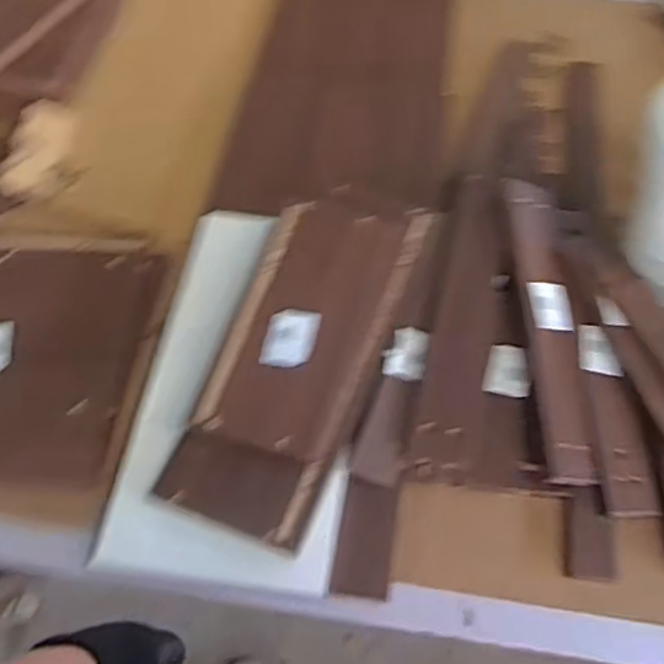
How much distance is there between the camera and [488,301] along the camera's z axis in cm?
87.7

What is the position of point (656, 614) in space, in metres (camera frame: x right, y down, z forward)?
(0.335, 0.289, 0.769)

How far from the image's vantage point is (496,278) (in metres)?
0.88

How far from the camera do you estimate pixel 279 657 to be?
1367 mm

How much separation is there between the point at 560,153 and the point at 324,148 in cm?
34.7

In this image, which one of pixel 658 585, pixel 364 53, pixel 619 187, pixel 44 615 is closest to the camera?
pixel 658 585

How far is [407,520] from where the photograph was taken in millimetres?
829

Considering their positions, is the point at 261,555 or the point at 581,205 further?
the point at 581,205

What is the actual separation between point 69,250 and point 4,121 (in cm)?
25.1

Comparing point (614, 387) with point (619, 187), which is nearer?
point (614, 387)

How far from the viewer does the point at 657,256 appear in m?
0.81

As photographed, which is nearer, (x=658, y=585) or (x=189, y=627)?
(x=658, y=585)

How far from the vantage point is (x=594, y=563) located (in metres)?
0.79

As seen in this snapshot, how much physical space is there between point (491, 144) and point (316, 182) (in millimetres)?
265

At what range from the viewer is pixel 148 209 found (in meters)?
1.05

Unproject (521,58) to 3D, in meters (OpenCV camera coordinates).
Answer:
(0.300, -0.433, 1.133)

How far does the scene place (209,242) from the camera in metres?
0.93

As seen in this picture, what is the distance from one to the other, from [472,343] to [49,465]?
51.4 centimetres

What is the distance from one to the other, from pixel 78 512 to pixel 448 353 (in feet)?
1.56

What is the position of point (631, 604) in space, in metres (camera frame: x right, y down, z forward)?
(0.312, 0.282, 0.778)

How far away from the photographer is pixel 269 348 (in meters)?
0.80

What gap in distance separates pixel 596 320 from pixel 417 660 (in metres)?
0.74

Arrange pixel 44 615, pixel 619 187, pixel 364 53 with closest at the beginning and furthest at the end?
1. pixel 619 187
2. pixel 364 53
3. pixel 44 615
